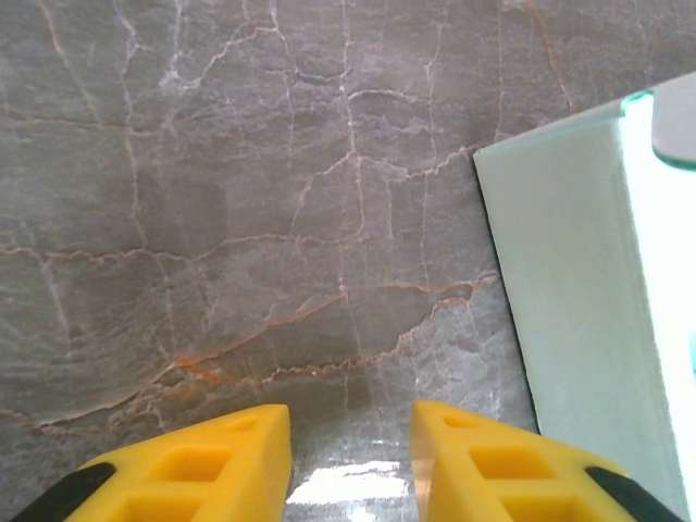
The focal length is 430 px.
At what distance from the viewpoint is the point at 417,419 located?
0.09m

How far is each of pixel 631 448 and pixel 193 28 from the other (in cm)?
12.7

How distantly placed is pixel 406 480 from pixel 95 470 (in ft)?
0.24

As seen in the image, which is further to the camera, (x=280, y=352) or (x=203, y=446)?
(x=280, y=352)

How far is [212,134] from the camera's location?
3.30 inches

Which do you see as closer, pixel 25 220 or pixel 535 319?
pixel 25 220

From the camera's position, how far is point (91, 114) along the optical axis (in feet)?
0.25

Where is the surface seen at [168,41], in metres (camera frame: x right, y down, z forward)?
(-0.033, -0.041, 0.080)

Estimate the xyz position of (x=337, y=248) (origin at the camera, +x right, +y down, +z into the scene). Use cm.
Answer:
(-0.1, -0.3, 9.6)

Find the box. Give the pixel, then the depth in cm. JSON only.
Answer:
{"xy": [566, 283], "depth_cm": 9.6}

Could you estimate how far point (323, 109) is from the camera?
0.305ft

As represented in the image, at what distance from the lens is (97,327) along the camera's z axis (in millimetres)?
77

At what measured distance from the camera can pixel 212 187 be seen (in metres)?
0.08

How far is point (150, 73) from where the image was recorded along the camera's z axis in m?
0.08

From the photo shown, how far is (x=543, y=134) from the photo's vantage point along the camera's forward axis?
0.291ft

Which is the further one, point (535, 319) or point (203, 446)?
point (535, 319)

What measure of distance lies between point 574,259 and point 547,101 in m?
0.05

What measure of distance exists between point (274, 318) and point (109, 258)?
0.109 ft
